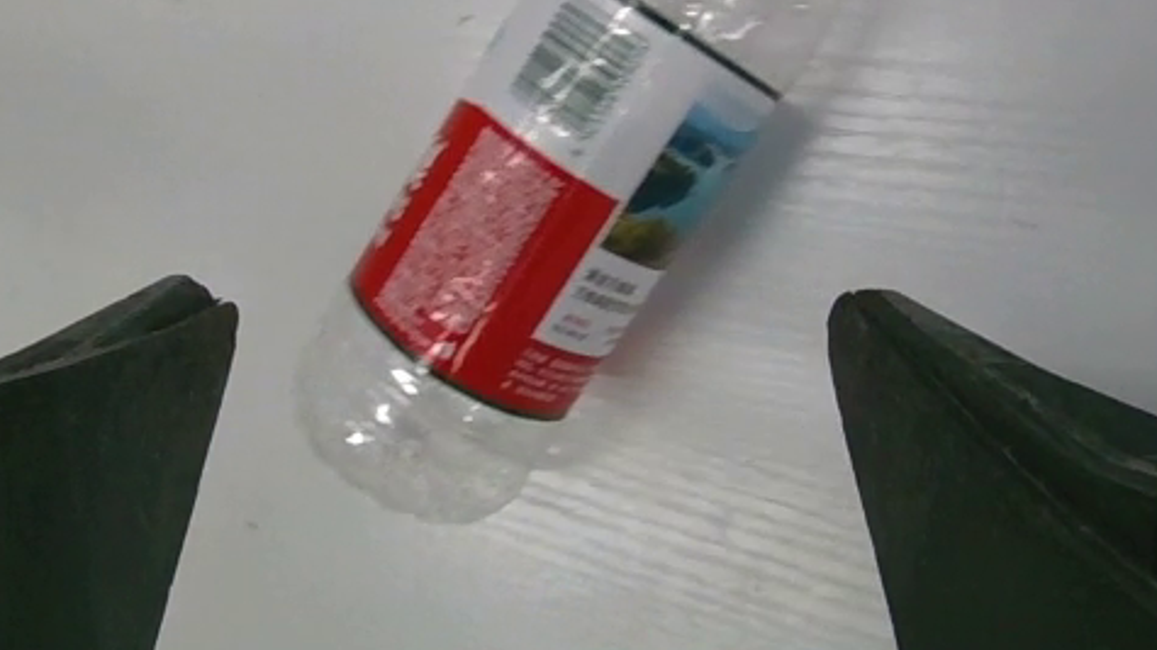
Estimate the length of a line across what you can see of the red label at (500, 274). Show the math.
True span ≈ 5.2 cm
Endpoints: (438, 376), (565, 171)
Span in the image = √((565 - 438)² + (376 - 171)²) = 241 px
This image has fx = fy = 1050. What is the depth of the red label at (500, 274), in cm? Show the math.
Depth = focal length × true span / span in the image = 1050 × 5.2 / 241 = 22.7 cm
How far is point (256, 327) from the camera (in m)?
0.319
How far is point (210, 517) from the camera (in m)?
0.321
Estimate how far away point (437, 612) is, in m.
0.289
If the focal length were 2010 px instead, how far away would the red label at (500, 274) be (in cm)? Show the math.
Depth = focal length × true span / span in the image = 2010 × 5.2 / 241 = 43.4 cm
